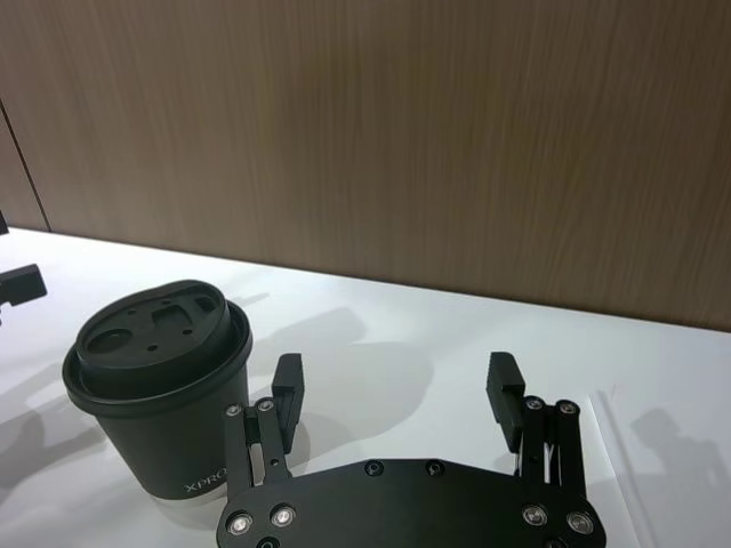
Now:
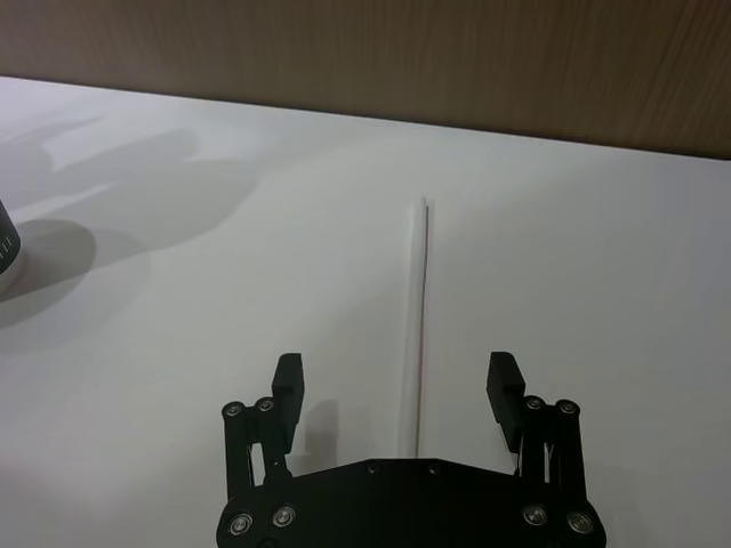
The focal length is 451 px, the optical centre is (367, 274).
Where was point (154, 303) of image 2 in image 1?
hidden
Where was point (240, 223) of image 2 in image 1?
[430, 411]
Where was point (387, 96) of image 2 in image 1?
[527, 284]
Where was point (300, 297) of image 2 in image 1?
hidden
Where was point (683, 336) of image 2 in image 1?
out of view
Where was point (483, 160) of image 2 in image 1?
[629, 347]
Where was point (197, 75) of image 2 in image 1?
[349, 259]
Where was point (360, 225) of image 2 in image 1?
hidden
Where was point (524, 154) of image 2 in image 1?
[666, 341]
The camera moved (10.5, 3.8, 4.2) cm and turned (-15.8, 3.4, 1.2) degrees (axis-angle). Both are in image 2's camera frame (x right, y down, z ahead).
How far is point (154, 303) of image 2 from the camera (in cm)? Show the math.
Match in image 1: hidden, so can't triangulate
Estimated depth ≈ 23.5 cm
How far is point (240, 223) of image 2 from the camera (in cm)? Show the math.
Match in image 1: (430, 411)
Lens distortion: small
Corrected for the turn = (430, 411) rotated by (15.8, -3.4, -1.2) degrees = (402, 281)
Parallax in x = 402 - 240 = 162 px
Pixels from centre = 402 - 367 = 35 px
Depth = (focal length * move right - pixels from centre * move ahead) / parallax = (451 * 10.5 - 35 * 4.2) / 162 = (4735.5 - 147) / 162 = 4588.5 / 162 = 28.3 cm
